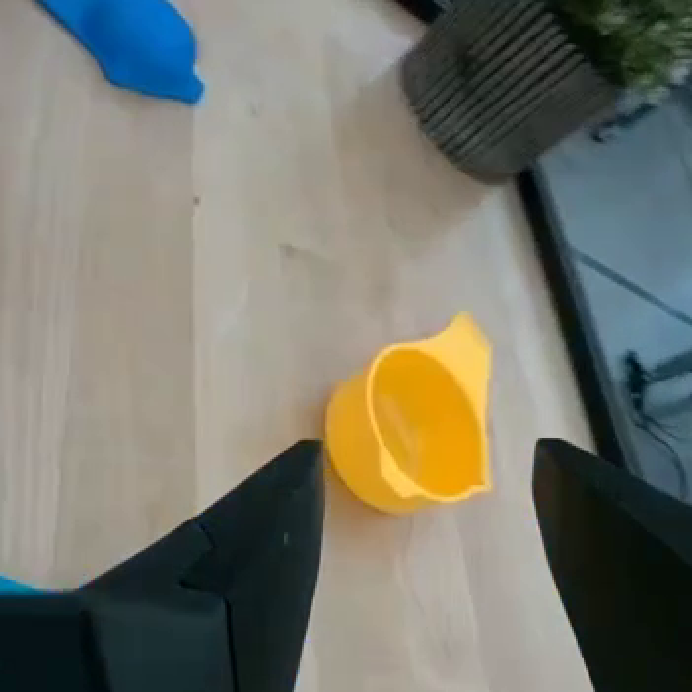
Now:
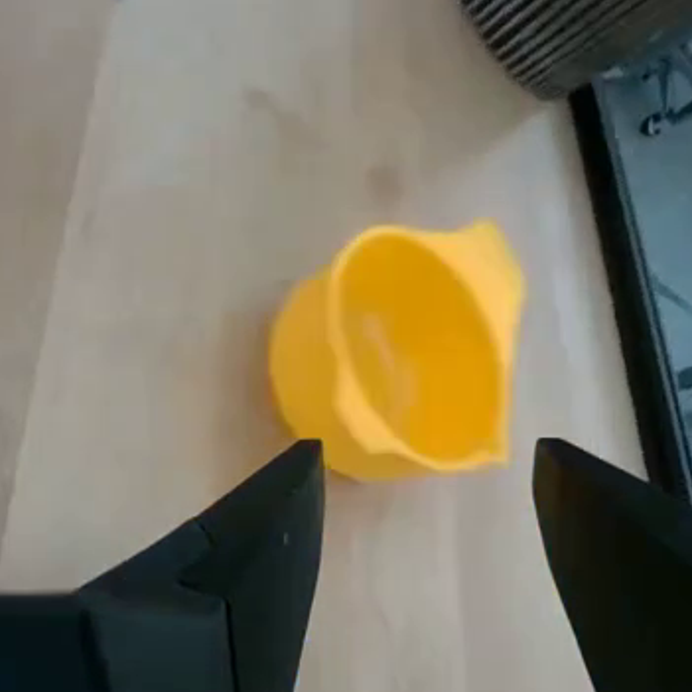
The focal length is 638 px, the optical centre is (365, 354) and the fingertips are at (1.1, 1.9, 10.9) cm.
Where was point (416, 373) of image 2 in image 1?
[424, 438]
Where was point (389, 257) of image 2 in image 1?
[400, 364]
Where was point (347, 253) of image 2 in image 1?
[374, 366]
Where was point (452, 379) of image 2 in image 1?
[447, 437]
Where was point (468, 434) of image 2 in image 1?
[462, 474]
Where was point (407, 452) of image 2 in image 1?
[424, 493]
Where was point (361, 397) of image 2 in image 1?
[392, 461]
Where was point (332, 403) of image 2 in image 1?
[376, 469]
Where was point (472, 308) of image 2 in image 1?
[456, 389]
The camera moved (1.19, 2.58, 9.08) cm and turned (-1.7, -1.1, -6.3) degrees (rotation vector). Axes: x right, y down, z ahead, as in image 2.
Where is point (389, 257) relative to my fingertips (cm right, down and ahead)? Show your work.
In image 1: (400, 364)
Lens distortion: small
Without the rotation = (400, 364) rotated by (1.7, 1.1, 6.3) degrees = (412, 350)
Shift in y = 350 - 257 = 93 px
Pixels from centre = 350 - 354 = -4 px
Depth = (focal length * move down - pixels from centre * move ahead) / shift = (638 * 2.58 - (-4) * 9.08) / 93 = (1646.04 - (-36.32)) / 93 = 1682.36 / 93 = 18.1 cm
Right of the camera = (x - centre x) * depth / focal length = (389 - 365) * 18.1 / 638 = 0.7 cm
Down from the camera = (y - centre y) * depth / focal length = (257 - 354) * 18.1 / 638 = -2.8 cm
From the fingertips = (right, down, depth) - fingertips = (0.7, -2.8, 18.1) - (1.1, 1.9, 10.9) = (-0.4, -4.7, 7.2) cm
Between the fingers? no
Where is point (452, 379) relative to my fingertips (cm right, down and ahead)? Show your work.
In image 1: (447, 437)
Lens distortion: small
Without the rotation = (447, 437) rotated by (1.7, 1.1, 6.3) degrees = (451, 427)
Shift in y = 427 - 379 = 48 px
Pixels from centre = 427 - 354 = 73 px
Depth = (focal length * move down - pixels from centre * move ahead) / shift = (638 * 2.58 - 73 * 9.08) / 48 = (1646.04 - 662.84) / 48 = 983.2 / 48 = 20.5 cm
Right of the camera = (x - centre x) * depth / focal length = (452 - 365) * 20.5 / 638 = 2.8 cm
Down from the camera = (y - centre y) * depth / focal length = (379 - 354) * 20.5 / 638 = 0.8 cm
From the fingertips = (right, down, depth) - fingertips = (2.8, 0.8, 20.5) - (1.1, 1.9, 10.9) = (1.7, -1.1, 9.6) cm
Between the fingers? no
